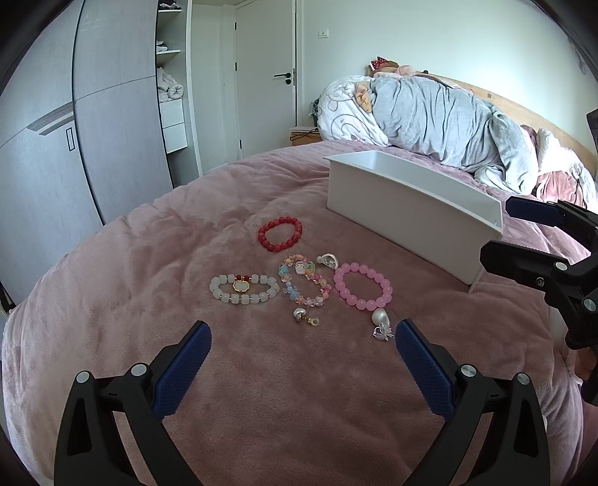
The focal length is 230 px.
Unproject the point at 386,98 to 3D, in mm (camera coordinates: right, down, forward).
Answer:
(378, -707, 788)

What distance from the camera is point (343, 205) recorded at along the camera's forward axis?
377 mm

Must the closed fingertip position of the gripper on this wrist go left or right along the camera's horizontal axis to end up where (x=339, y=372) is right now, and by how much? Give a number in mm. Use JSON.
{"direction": "right", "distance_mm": 34}

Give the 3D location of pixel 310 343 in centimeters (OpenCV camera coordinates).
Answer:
(0.9, 8.0, 20.4)

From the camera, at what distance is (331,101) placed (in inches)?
35.00

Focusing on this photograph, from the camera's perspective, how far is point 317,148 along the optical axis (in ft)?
2.22

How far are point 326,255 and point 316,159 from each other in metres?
0.41

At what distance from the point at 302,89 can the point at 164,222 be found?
190.9cm

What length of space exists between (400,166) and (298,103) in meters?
1.76

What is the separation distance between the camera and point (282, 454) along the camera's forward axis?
12.0 cm

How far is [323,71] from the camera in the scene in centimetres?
140.4

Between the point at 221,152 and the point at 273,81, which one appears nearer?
the point at 273,81

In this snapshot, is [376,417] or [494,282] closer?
[376,417]

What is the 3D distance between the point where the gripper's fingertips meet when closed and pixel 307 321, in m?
0.10

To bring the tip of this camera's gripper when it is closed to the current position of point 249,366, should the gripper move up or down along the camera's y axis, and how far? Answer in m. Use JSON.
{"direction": "down", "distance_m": 0.057}

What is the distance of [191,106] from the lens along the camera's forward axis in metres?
1.24

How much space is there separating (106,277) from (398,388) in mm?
375

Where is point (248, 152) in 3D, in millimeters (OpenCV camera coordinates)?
(-605, -1200, 2370)

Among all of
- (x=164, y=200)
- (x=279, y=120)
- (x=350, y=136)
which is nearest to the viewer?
(x=164, y=200)

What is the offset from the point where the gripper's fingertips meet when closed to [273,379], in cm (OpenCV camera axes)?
(-2.3, 6.5, 3.9)

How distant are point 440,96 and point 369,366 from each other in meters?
1.14

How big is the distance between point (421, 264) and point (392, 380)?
0.598 ft

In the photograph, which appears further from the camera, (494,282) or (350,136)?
(350,136)

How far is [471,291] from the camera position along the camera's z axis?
249mm

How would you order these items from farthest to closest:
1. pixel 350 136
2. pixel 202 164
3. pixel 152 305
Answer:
pixel 202 164 → pixel 350 136 → pixel 152 305

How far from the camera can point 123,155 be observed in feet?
3.30

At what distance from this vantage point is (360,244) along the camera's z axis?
1.066ft
